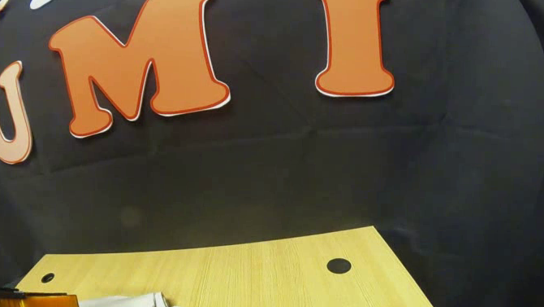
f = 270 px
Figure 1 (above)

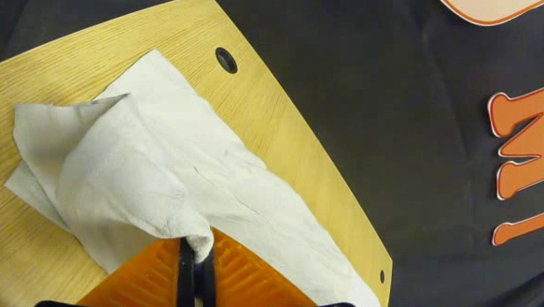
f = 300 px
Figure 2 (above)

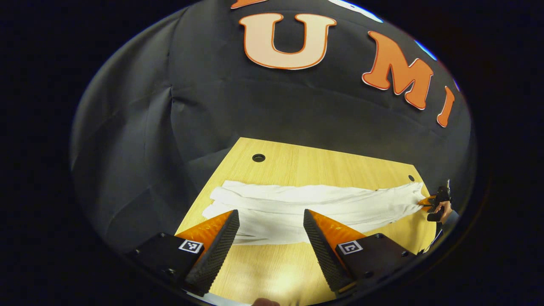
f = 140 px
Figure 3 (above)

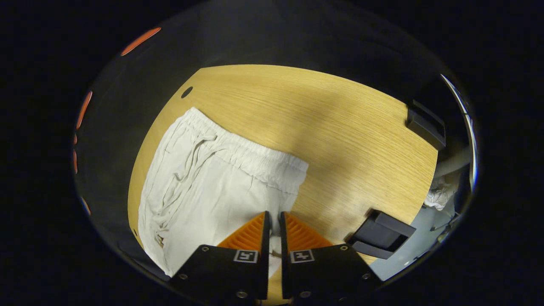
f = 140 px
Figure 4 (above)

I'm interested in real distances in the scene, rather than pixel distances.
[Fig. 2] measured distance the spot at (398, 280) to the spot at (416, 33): 0.991 meters.
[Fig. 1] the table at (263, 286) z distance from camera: 0.484 meters.
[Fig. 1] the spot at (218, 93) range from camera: 0.471 meters.
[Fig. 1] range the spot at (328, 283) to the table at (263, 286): 0.140 meters.
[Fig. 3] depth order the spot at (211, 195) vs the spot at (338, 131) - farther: The spot at (338, 131).
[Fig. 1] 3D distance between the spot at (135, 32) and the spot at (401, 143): 0.605 meters.
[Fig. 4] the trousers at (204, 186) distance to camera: 0.173 meters.
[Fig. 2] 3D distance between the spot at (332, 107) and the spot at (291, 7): 0.266 meters.
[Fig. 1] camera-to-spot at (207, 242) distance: 0.621 meters.
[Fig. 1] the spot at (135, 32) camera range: 0.398 meters.
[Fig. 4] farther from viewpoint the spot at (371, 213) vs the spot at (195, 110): The spot at (195, 110).
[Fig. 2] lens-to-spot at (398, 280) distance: 1.006 meters.
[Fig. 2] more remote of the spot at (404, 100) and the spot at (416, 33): The spot at (404, 100).
